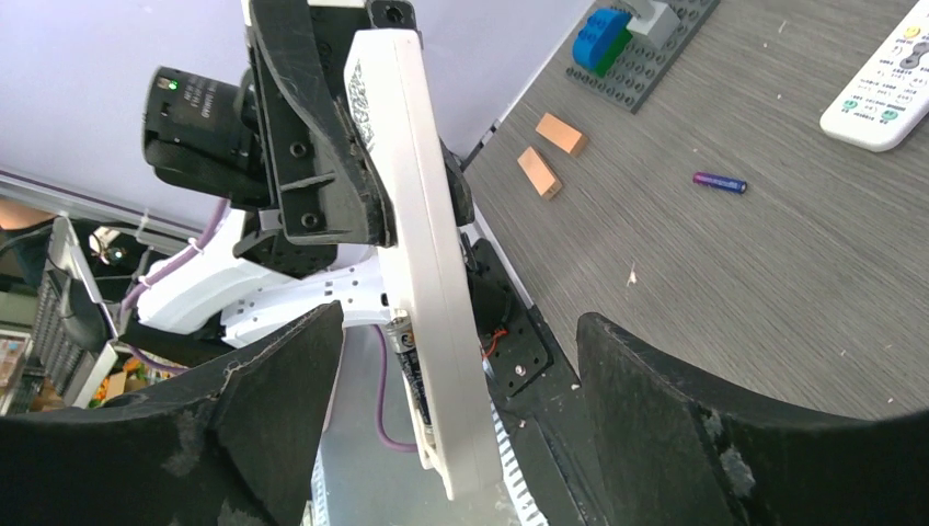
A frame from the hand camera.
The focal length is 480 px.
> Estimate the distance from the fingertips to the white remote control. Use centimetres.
33.9 centimetres
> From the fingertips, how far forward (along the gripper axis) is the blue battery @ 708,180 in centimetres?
22.7 centimetres
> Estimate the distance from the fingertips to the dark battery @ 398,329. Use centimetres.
1.9 centimetres
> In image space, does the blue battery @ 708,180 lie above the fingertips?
yes
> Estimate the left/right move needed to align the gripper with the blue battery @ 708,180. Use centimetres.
20.6 centimetres to the right
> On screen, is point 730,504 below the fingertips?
yes
